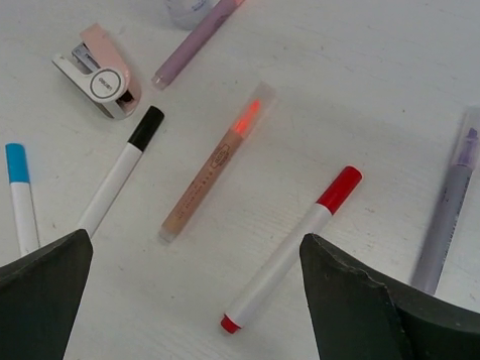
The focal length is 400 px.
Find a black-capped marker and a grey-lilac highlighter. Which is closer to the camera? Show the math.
Black-capped marker: at (118, 178), depth ~ 26.3 cm
Grey-lilac highlighter: at (448, 204), depth ~ 22.5 cm
Comparison: 22.5 < 26.3
Closer to the camera: grey-lilac highlighter
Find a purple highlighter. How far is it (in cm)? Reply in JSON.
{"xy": [203, 24], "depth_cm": 27.4}
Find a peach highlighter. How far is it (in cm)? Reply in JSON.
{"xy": [211, 168], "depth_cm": 25.0}
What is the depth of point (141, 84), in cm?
28.1
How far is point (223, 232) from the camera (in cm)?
25.0
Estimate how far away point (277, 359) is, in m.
0.229
